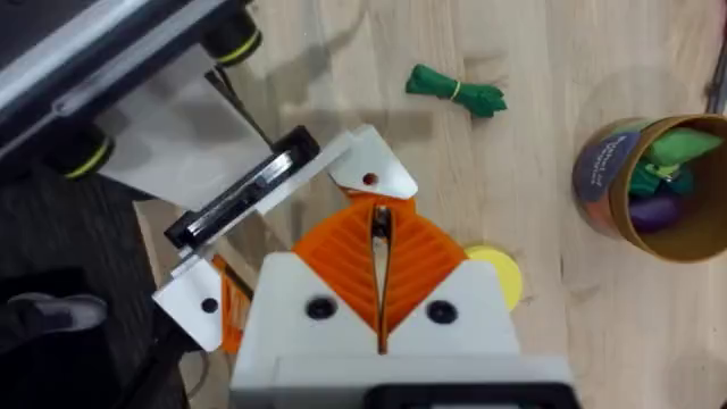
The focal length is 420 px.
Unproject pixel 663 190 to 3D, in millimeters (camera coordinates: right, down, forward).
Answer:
(315, -9, 441)

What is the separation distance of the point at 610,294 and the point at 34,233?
1.453 metres

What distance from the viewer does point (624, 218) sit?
1.238 feet

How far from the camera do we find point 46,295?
124.7 cm

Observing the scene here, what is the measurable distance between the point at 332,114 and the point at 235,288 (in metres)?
0.218

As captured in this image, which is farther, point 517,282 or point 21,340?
point 21,340

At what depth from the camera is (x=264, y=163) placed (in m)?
0.240

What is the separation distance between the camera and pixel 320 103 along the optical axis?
1.384ft

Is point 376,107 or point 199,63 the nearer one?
point 199,63

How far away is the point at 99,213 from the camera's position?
1.223 meters

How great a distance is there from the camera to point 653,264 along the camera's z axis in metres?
0.498

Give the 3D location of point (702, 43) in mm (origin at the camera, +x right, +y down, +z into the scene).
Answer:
(366, -170, 454)

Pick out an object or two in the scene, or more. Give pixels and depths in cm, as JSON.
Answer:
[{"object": "dark-green vegetable", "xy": [456, 92], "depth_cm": 41.3}, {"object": "brown bucket", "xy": [648, 181], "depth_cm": 41.1}]

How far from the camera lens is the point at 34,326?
3.887 feet

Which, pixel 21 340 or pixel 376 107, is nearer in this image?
pixel 376 107

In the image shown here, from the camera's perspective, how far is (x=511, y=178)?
0.459 m

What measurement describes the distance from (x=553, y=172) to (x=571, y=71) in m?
0.110

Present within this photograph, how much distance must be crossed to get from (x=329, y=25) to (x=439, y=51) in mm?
113
